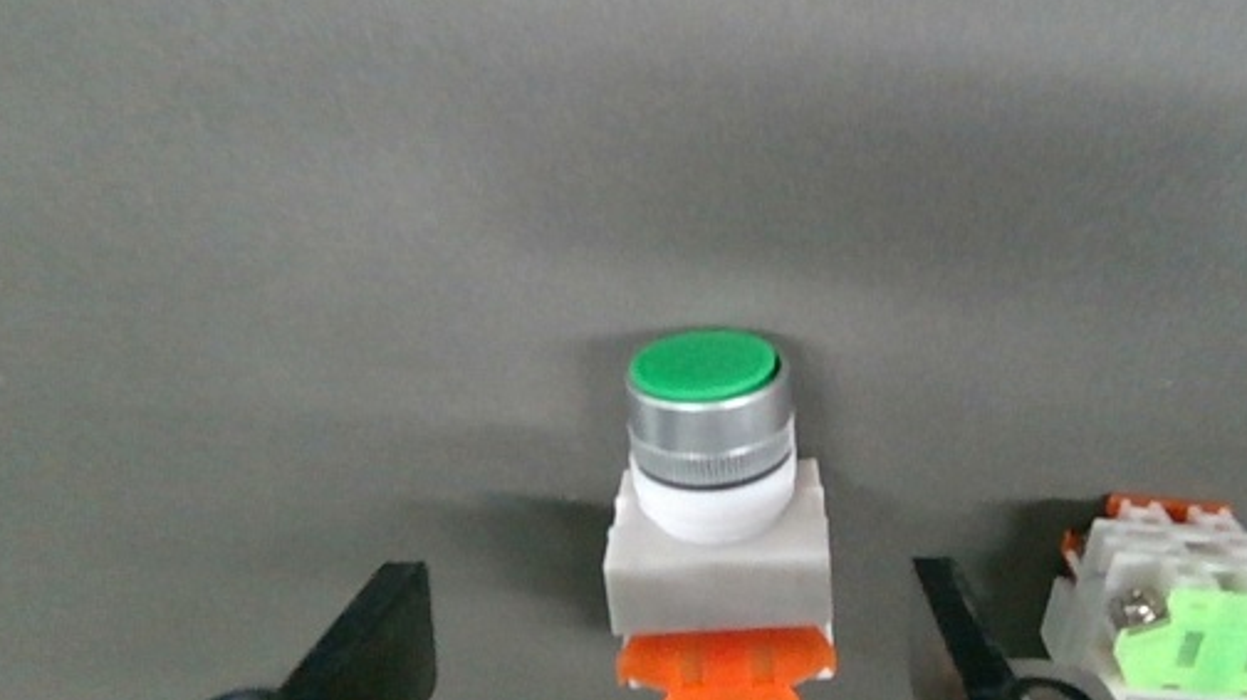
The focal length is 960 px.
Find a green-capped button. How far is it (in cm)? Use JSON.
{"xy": [711, 362], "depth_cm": 15.6}
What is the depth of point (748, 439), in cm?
14.8
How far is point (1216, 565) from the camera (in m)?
0.161
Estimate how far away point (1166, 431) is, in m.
0.175
